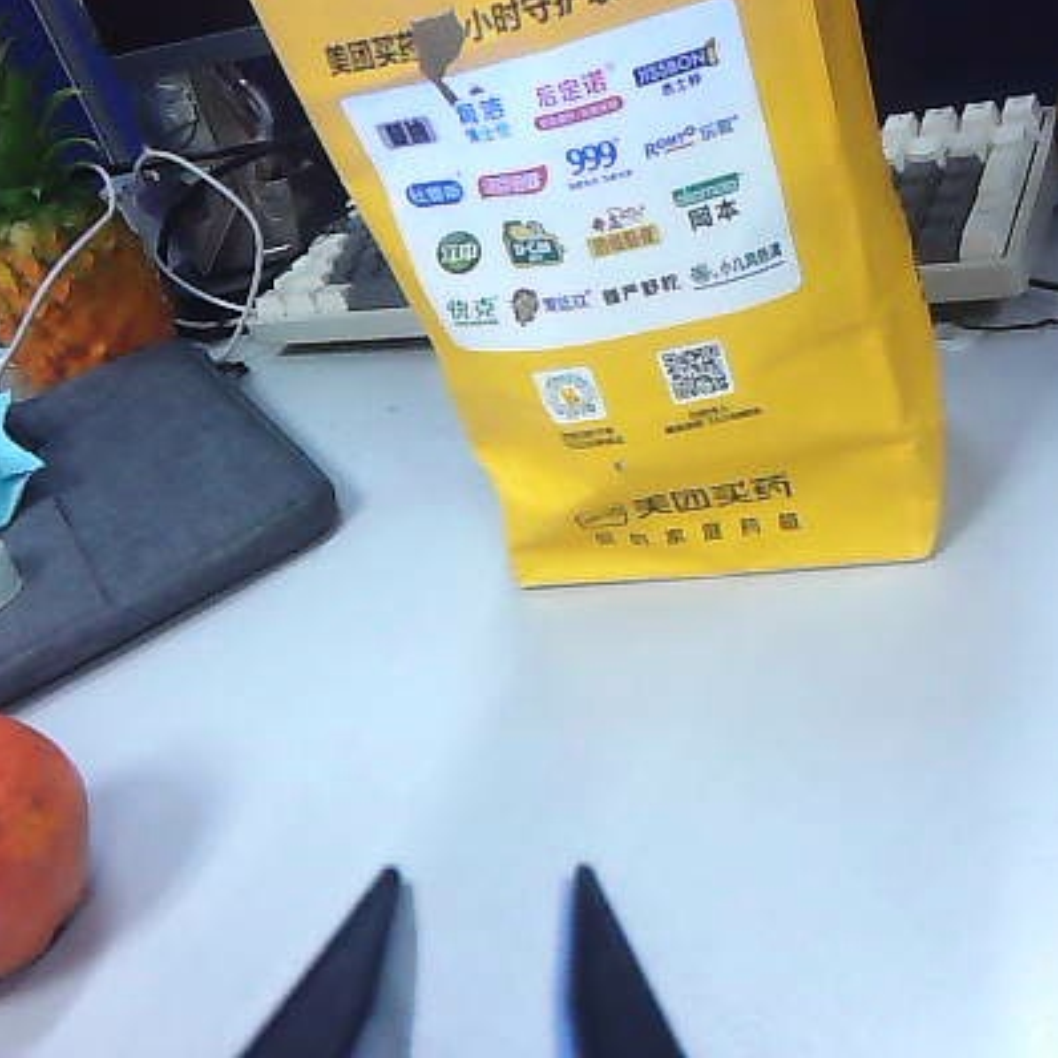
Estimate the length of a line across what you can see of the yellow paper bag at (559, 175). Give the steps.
Real size ≈ 15.1 cm
Edges: (367, 218), (873, 107)
Size in pixels = √((873 - 367)² + (218 - 107)²) = 518 px
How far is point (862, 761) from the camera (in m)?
0.333
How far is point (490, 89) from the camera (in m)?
0.322
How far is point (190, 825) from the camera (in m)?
0.386
